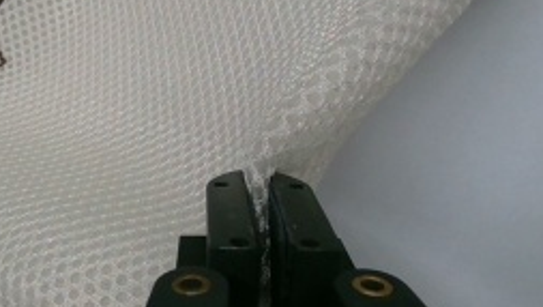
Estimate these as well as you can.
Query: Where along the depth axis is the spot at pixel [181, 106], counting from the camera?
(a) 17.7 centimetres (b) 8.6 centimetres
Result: (a)
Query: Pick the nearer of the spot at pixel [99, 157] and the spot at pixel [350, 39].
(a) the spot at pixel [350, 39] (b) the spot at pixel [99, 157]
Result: (a)
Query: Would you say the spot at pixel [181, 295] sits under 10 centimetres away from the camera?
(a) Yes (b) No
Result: (a)
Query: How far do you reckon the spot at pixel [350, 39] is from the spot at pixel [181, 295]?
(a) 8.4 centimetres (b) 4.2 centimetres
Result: (a)
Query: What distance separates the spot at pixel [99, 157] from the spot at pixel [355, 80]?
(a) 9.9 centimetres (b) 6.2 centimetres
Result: (a)
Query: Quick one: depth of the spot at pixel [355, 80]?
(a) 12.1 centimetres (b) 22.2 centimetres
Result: (a)
